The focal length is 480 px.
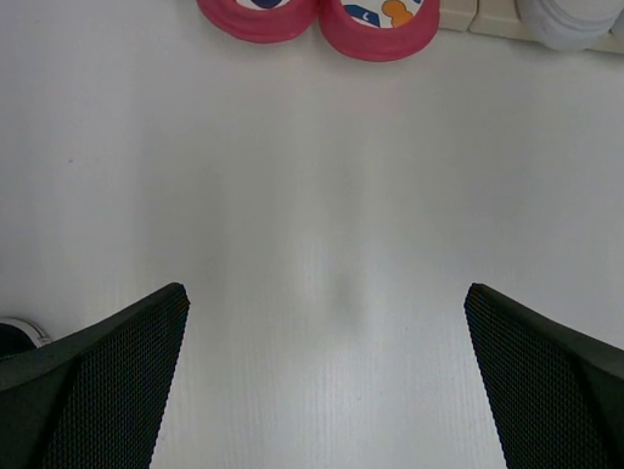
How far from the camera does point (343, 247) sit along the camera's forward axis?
0.363 m

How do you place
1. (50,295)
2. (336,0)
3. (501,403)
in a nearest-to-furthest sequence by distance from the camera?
(501,403) < (336,0) < (50,295)

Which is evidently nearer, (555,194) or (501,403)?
(501,403)

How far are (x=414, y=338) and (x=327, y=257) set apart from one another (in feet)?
0.294

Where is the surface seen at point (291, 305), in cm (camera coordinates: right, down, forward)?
(-1.5, 5.3, 35.8)

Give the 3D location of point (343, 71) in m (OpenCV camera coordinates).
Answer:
(0.025, -0.128, 0.374)

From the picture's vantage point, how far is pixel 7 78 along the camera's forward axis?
36.5 centimetres

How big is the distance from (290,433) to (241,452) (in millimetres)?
38

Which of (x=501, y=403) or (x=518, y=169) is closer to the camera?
(x=501, y=403)

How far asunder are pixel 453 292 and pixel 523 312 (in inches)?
10.11

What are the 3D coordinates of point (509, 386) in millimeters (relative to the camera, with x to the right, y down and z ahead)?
(49, 38, 115)

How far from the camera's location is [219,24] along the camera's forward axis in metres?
0.322

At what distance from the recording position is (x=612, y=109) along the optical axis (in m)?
0.380

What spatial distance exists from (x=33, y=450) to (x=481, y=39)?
0.403 meters

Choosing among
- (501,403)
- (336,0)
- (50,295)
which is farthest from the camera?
(50,295)

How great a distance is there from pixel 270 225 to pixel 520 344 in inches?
10.57

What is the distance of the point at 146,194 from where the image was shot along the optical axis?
1.186 feet

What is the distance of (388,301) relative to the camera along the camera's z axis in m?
0.361

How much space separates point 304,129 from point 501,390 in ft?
0.928

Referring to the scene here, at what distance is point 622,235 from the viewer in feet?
1.218

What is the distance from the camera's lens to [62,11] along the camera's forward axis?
371mm

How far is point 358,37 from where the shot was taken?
316mm
